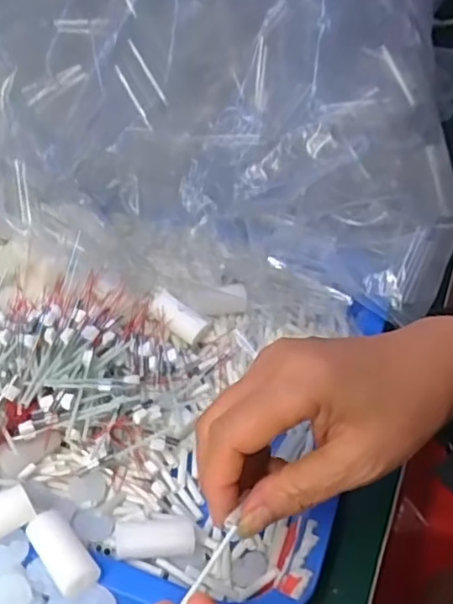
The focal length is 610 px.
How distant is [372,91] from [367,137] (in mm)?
53

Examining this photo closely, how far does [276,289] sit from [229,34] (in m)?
0.197

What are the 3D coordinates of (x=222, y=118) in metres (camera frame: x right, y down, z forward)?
(-0.005, -0.123, 0.437)

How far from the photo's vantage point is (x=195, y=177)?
41.8cm

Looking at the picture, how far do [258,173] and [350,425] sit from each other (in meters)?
0.216

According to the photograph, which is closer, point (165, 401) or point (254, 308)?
point (165, 401)

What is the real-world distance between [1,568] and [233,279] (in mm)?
252

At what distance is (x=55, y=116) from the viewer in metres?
0.449

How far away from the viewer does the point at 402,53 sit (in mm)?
492

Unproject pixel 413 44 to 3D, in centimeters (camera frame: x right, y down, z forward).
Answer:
(13.7, -19.0, 50.1)

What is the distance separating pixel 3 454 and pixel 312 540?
0.174 metres

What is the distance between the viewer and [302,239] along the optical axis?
43.9 centimetres

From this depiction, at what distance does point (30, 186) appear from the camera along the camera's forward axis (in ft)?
1.368

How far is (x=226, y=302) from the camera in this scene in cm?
43.9

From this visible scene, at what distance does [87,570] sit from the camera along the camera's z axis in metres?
0.272

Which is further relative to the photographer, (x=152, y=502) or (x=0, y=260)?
(x=0, y=260)

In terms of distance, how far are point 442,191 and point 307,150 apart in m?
0.097

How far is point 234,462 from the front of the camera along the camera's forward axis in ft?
0.816

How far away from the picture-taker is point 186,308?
42.0 cm

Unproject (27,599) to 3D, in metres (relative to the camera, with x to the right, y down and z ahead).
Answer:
(-0.100, 0.150, 0.282)
